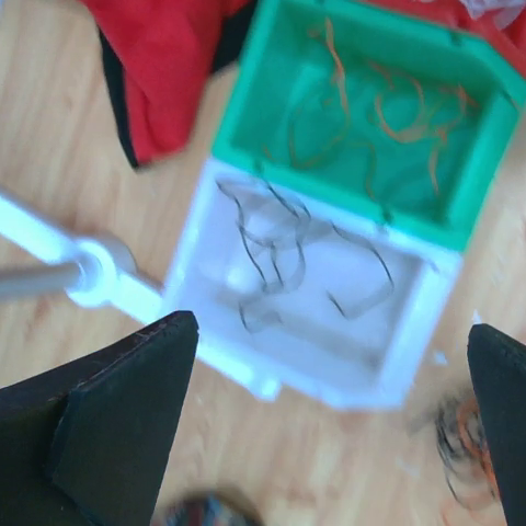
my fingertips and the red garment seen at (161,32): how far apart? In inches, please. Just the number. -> 12.1
